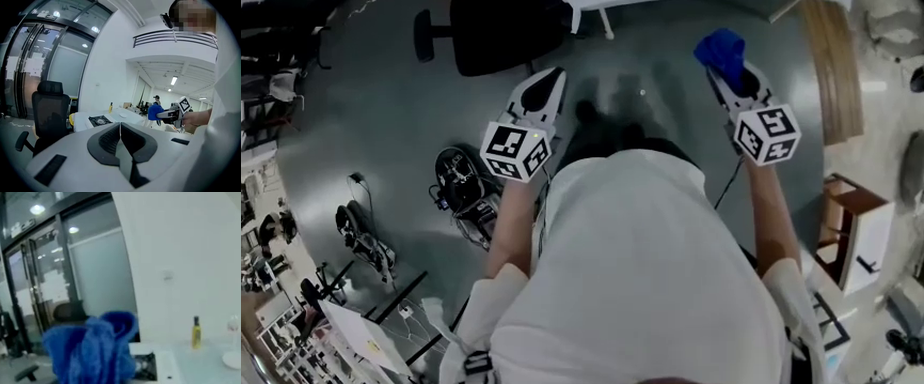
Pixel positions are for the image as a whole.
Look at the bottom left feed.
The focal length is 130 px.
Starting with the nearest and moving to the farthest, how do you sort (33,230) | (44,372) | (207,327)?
1. (207,327)
2. (44,372)
3. (33,230)

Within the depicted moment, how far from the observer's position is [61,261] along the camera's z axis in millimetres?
1980

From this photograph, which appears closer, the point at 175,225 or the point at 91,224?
the point at 175,225

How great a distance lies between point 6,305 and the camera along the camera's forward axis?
230.8 centimetres

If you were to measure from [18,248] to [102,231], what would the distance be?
5.875 feet

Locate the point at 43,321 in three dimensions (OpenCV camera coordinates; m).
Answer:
(-1.456, 0.602, 2.107)

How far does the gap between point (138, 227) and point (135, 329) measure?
1.527 metres

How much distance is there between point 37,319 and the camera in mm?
2093

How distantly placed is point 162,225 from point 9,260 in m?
2.963

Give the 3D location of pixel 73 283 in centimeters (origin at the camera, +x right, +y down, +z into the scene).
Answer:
(-71.6, -7.6, 192.3)

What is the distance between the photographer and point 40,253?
206.9 cm

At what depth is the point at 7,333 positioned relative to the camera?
170.0cm

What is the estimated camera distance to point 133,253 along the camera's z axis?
147.0 cm

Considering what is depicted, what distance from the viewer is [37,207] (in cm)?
205.3

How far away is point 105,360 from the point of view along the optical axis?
0.071 meters

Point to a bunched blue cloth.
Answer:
[89,381]

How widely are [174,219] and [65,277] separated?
1.663 m
